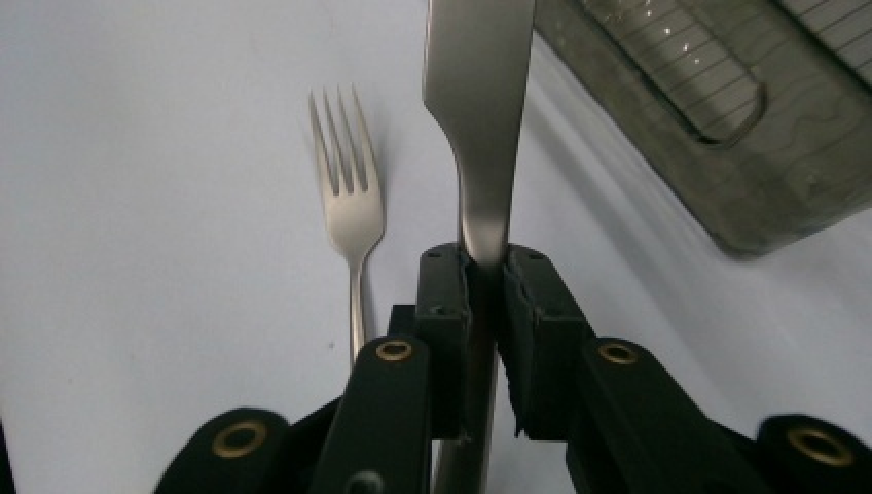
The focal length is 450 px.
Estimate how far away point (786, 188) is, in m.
0.12
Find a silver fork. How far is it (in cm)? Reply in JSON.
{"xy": [350, 180], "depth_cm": 17.8}
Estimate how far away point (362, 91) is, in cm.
19.2
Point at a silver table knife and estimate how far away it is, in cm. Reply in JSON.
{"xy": [480, 29], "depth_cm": 7.3}
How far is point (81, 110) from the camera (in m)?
0.21
